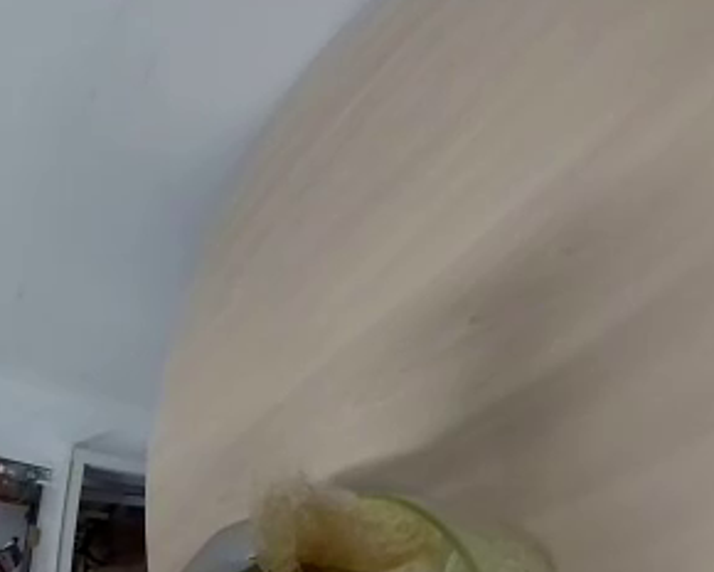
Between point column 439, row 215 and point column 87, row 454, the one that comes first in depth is point column 439, row 215.
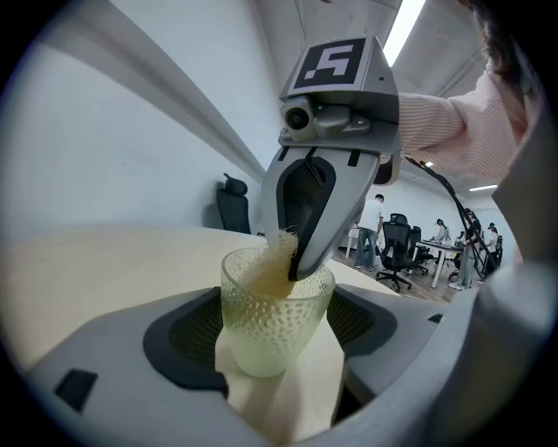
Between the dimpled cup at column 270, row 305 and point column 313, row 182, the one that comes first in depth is the dimpled cup at column 270, row 305.
